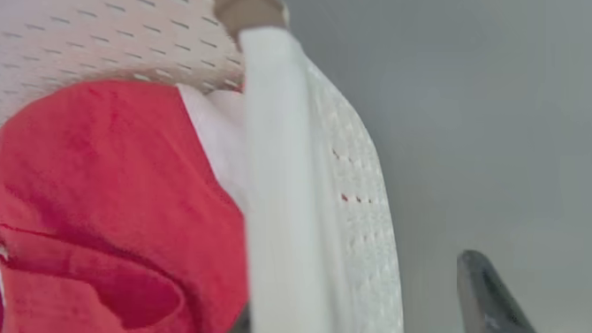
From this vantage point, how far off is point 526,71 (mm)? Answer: 186 millimeters
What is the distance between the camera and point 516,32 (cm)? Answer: 18.9 centimeters
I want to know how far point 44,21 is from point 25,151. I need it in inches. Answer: 2.6 inches
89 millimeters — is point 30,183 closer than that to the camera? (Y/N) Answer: N
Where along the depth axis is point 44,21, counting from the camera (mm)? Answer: 185 millimeters
